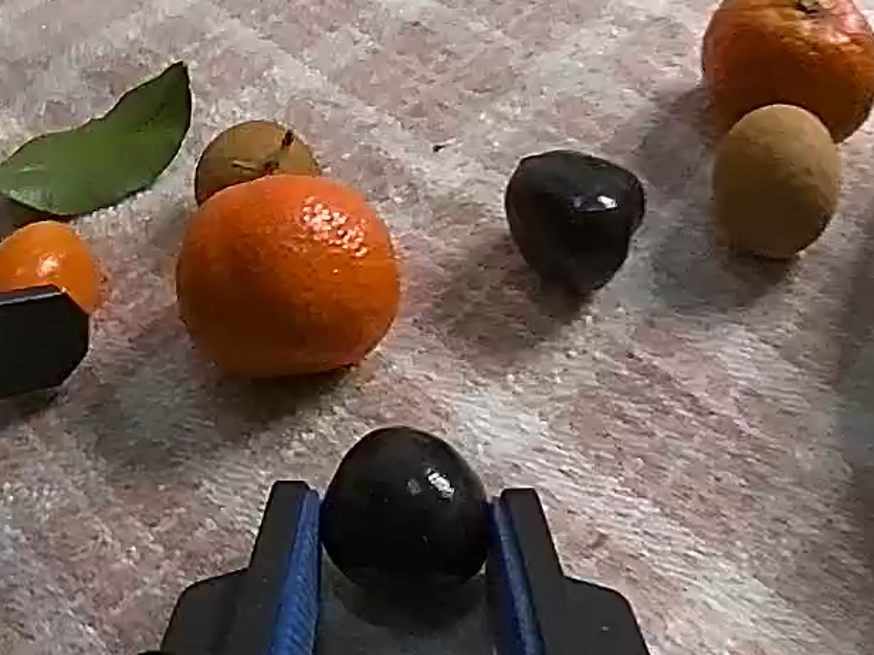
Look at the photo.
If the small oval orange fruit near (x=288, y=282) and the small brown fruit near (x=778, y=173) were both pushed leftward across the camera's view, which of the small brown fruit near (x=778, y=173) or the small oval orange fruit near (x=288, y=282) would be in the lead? the small oval orange fruit
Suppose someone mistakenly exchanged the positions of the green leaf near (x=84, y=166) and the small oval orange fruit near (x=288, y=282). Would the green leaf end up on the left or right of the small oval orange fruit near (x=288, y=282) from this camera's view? right
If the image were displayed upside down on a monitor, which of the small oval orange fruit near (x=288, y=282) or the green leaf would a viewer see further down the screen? the green leaf
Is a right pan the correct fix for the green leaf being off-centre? no
